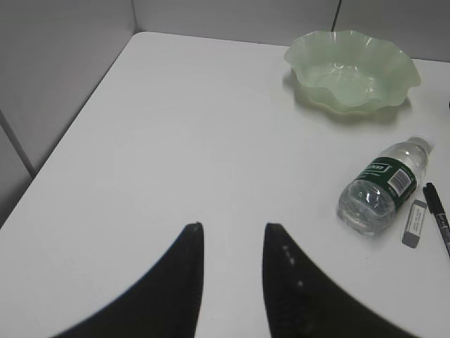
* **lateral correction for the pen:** Right
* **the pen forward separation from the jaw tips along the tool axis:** 28.5 centimetres
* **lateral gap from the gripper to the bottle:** 15.7 centimetres right
